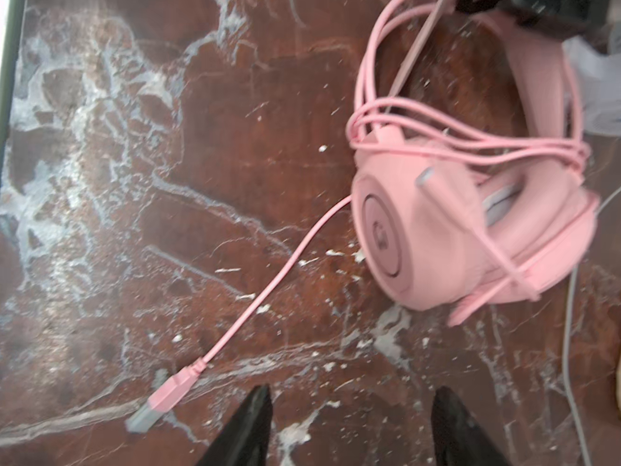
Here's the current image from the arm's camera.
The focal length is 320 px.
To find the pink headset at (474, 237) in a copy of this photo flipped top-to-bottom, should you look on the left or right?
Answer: right
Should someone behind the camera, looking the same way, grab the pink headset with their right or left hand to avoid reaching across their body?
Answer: right
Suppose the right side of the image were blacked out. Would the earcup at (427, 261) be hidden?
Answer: yes
